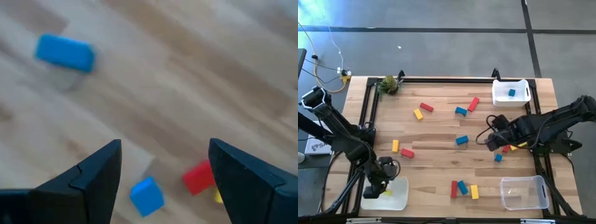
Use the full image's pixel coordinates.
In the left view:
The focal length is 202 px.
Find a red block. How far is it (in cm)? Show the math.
Location: (198, 177)
Edges: (194, 167), (204, 189)
Span in pixels = √((204 - 194)² + (189 - 167)²) = 24 px
True span ≈ 2.9 cm
Distance = focal length · true span / span in pixels = 202 · 2.9 / 24 = 24.4 cm
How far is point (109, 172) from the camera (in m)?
0.08
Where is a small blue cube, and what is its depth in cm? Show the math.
Location: (146, 196)
Edges: (134, 205), (160, 188)
Span in pixels = √((160 - 134)² + (205 - 188)²) = 31 px
True span ≈ 3.6 cm
Distance = focal length · true span / span in pixels = 202 · 3.6 / 31 = 23.5 cm
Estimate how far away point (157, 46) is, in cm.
27.2
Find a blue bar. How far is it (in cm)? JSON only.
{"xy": [65, 52], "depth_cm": 24.0}
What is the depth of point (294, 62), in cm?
27.2
